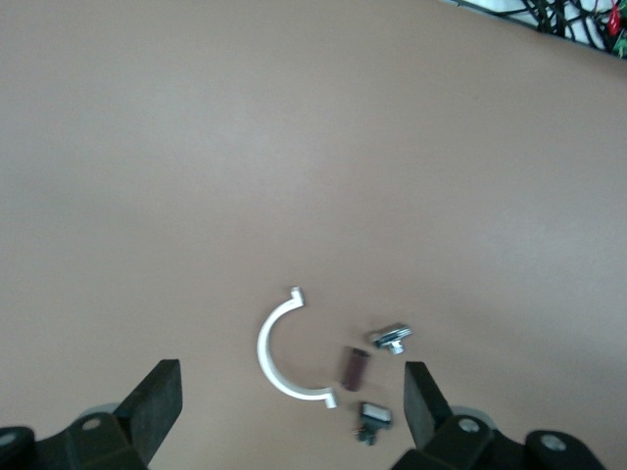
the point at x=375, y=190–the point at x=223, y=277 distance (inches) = 11
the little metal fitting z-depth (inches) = 23
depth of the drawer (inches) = Not found.
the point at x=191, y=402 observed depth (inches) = 25
